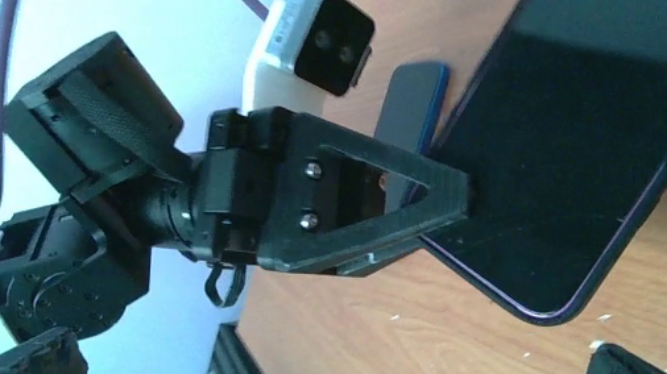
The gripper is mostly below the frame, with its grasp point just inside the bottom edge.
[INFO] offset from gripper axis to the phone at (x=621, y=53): Right 8.9 centimetres; up 3.5 centimetres.
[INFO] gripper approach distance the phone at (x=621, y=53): 9.2 centimetres.
